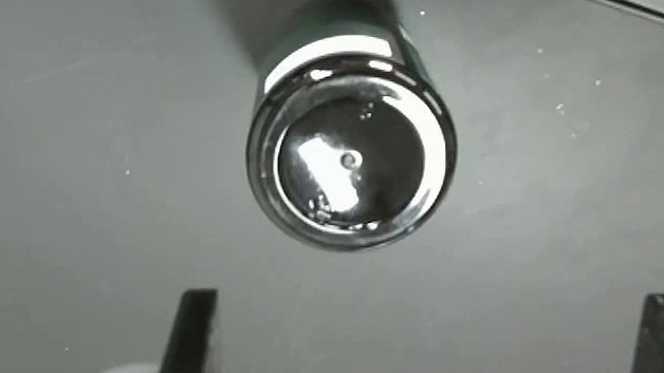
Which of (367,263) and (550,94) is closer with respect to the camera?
(550,94)

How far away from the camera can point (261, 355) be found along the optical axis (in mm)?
401

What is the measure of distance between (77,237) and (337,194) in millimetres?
197

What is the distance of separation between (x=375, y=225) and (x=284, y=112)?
42 millimetres

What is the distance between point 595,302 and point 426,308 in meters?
0.08

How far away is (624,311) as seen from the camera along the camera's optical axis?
394mm

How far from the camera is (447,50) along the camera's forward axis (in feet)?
1.10

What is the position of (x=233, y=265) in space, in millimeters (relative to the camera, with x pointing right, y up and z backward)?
(-49, -39, -378)

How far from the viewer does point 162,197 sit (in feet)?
1.19

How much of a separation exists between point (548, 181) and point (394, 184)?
0.17m

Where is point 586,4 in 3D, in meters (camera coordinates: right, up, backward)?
(0.103, 0.074, -0.329)

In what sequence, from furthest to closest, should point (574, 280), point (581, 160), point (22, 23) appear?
point (574, 280) → point (581, 160) → point (22, 23)

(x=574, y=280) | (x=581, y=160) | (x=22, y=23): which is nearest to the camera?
(x=22, y=23)

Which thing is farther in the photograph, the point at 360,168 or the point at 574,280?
the point at 574,280

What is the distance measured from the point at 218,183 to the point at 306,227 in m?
0.14

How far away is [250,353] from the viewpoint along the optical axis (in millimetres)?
401

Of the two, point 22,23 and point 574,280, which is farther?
point 574,280

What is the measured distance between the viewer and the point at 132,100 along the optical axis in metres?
0.34

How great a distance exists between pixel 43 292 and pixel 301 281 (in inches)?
5.15

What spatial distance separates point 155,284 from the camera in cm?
38.2

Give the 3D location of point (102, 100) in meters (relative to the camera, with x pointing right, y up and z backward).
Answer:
(-0.102, 0.038, -0.341)

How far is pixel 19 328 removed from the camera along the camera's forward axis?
392 millimetres

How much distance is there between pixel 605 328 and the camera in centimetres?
39.9
